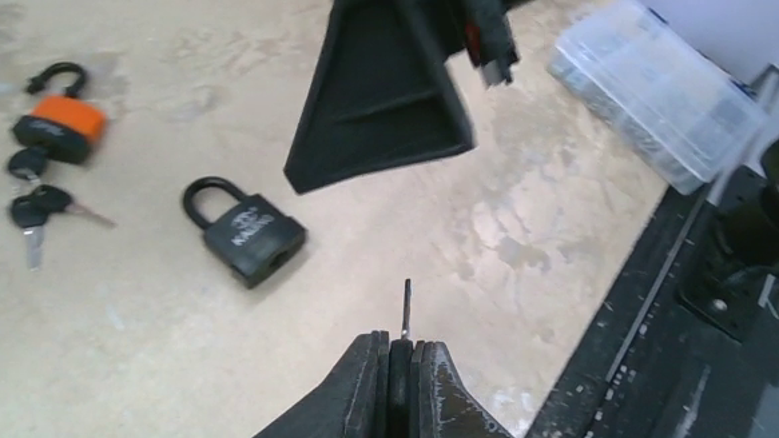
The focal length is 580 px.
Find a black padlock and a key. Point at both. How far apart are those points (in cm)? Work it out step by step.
Black padlock: at (254, 237), depth ≈ 39.3 cm
Key: at (54, 200), depth ≈ 38.9 cm
Gap in the image plane ≈ 13.9 cm
Depth gap = 39.3 - 38.9 = 0.4 cm
Straight-line distance = √(gap in the image plane² + depth gap²) = √(13.9² + 0.4²) = 13.9 cm
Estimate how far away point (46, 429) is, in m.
0.33
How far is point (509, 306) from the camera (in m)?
0.46
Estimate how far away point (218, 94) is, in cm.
47.4
